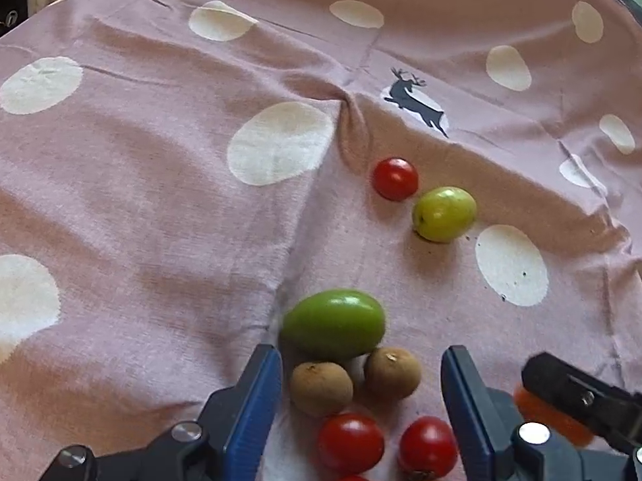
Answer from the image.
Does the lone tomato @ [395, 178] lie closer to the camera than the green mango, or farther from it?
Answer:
Farther.
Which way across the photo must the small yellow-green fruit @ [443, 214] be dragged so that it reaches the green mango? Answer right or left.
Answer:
Left.
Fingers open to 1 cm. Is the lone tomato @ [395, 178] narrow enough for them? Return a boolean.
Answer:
False
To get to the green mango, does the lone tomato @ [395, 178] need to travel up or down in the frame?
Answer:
Down.
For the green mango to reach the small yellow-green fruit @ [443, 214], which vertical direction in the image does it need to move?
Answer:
Up.
